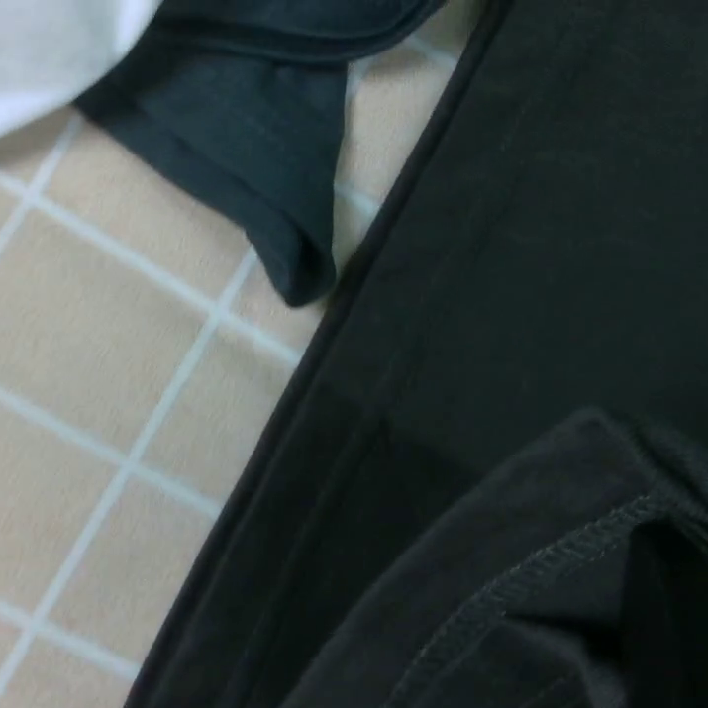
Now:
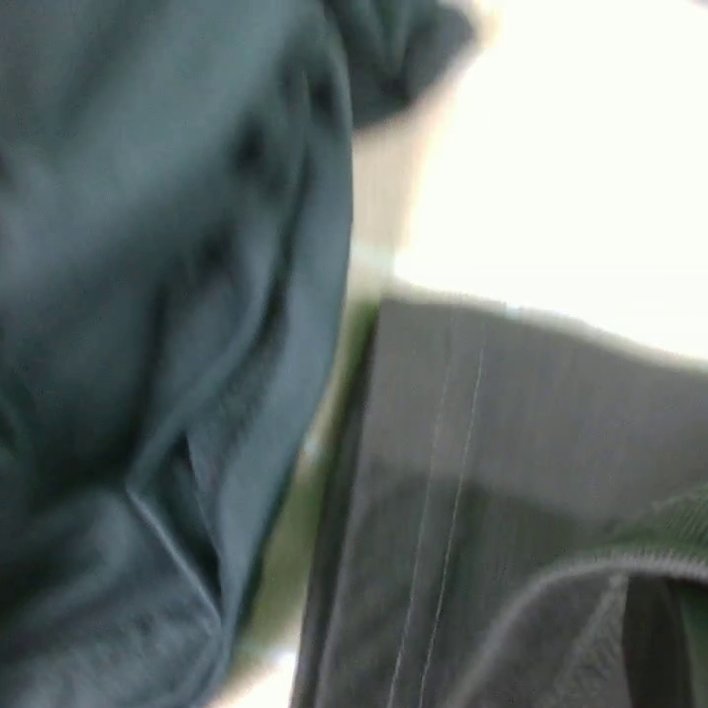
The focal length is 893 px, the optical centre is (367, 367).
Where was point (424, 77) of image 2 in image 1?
out of view
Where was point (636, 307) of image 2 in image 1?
out of view
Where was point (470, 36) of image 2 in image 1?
out of view
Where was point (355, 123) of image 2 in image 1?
out of view
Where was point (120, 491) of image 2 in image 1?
out of view
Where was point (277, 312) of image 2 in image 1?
out of view
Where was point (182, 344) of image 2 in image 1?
out of view
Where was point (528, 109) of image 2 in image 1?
out of view
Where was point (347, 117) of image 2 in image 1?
out of view
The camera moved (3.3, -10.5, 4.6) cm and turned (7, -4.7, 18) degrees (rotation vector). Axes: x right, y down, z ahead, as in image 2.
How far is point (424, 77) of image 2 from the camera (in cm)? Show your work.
In image 1: out of view, so can't triangulate
Estimated depth ≈ 17.8 cm
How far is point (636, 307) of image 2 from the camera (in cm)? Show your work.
In image 1: out of view, so can't triangulate
Estimated depth ≈ 19.0 cm
